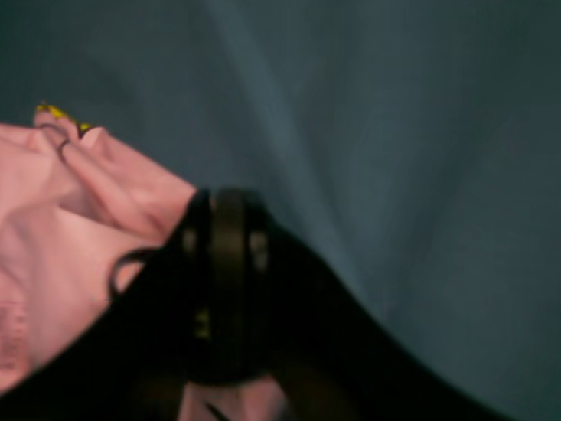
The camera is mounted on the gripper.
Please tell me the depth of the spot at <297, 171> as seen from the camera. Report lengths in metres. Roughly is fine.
Its depth is about 0.15 m.
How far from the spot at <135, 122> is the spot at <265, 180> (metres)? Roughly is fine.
Around 0.09 m, point to point.
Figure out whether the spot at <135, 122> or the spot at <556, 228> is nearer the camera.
The spot at <556, 228> is in front.
